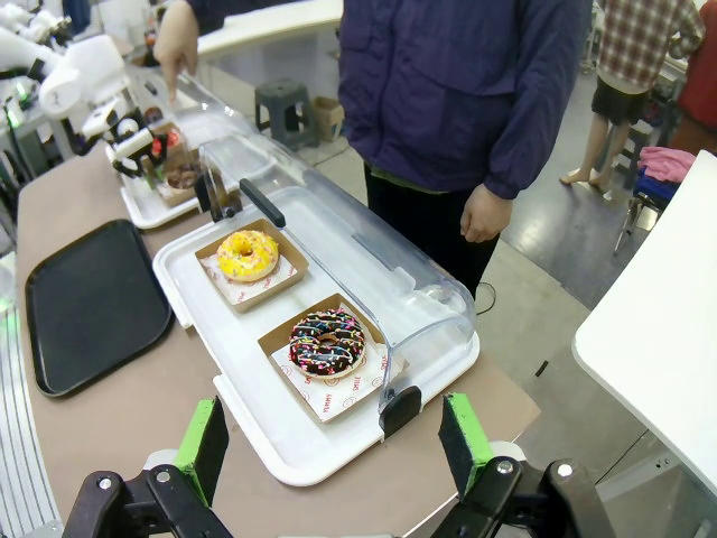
Input: In this picture, how far from the camera is point <514, 368>? Use metres.
Output: 1.48
Input: Depth to point <240, 72>, please. Use metres.
Output: 3.41
Input: Verify: point <629, 167> has smaller depth from the camera than point <271, 17>.
Output: no
Input: Out of point <289, 488> and point <562, 401>, which is closer in?
Output: point <289, 488>
Input: How much distance separates the camera from point <40, 226>? Use metres.
Output: 0.73
